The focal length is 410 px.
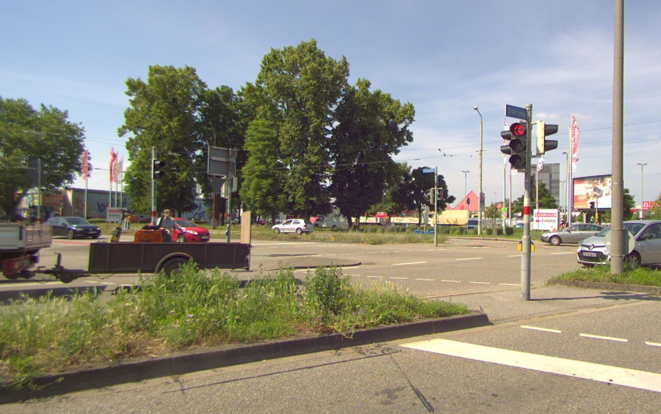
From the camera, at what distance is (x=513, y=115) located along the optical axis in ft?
23.6

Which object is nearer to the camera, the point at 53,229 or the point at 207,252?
the point at 53,229

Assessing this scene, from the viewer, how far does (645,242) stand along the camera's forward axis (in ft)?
37.7

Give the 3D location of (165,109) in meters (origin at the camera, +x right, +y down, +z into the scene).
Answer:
(-21.80, -12.35, 56.27)

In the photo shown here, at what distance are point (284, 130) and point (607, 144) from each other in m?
40.3

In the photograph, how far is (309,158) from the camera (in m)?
45.7

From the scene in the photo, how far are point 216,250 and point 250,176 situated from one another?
4370cm

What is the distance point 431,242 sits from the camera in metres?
22.8

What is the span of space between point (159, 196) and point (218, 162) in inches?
1966

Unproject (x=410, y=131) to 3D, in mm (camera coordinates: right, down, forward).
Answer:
(10539, -9471, 52995)

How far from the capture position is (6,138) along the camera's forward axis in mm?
71721

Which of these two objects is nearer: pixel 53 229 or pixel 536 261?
pixel 53 229

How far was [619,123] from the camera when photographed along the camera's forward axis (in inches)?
332

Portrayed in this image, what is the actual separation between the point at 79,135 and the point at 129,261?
8563 centimetres

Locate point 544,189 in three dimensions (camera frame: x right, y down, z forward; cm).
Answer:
(3487, -276, 6441)

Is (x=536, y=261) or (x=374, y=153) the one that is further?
(x=374, y=153)

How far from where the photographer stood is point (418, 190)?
54318 millimetres

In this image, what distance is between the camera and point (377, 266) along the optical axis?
12.9 meters

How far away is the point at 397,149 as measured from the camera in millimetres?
51000

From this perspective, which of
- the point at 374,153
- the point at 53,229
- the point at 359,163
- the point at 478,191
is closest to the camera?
the point at 53,229

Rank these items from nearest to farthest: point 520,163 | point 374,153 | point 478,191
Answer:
point 520,163
point 478,191
point 374,153

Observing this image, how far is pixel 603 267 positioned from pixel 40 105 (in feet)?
313

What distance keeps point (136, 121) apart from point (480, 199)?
153ft
